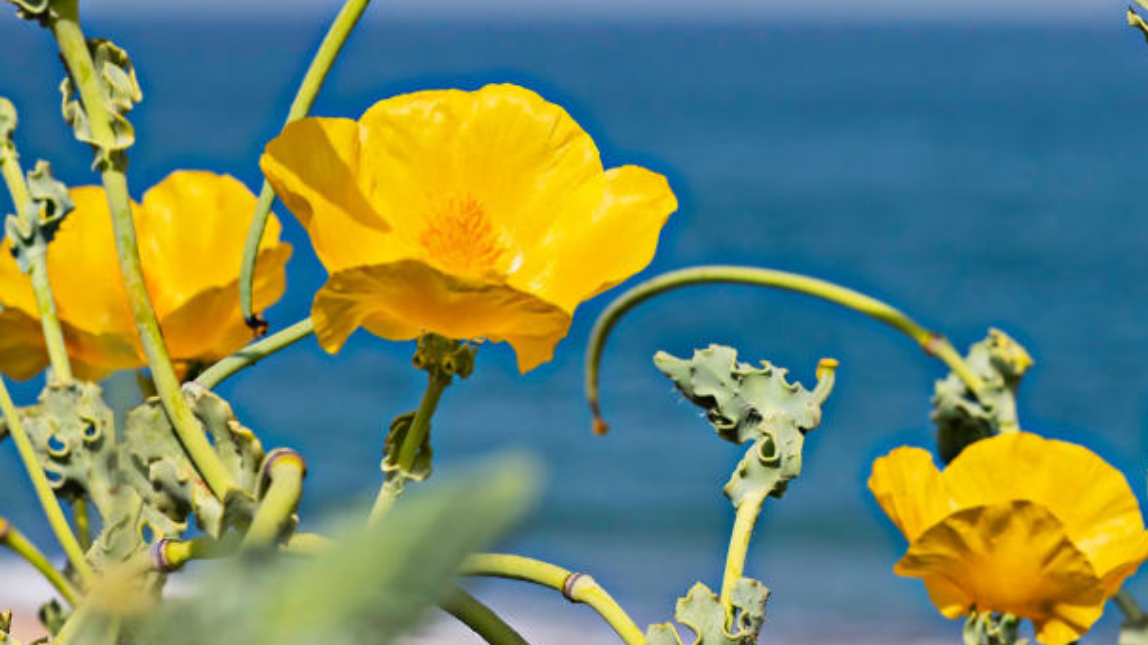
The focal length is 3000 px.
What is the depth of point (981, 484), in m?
0.65
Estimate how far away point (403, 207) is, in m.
0.57
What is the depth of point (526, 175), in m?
0.58
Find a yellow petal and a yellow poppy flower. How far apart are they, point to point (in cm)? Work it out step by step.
Yellow petal: pixel (435, 310), depth ≈ 53.3 cm
Yellow poppy flower: pixel (462, 217), depth ≈ 57.8 cm
Difference across the image ≈ 1.3 cm
Depth difference = 57.8 - 53.3 = 4.5 cm
Distance = √(difference across the image² + depth difference²) = √(1.3² + 4.5²) = 4.7 cm
